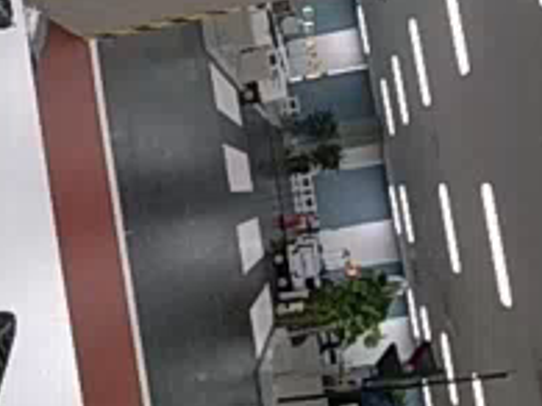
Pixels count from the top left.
nearer item, the spot at pixel (95, 129) vs the spot at pixel (193, 343) = the spot at pixel (95, 129)
range to the spot at pixel (162, 179) = 4.13 m
estimated depth of the spot at pixel (257, 268) = 7.82 m
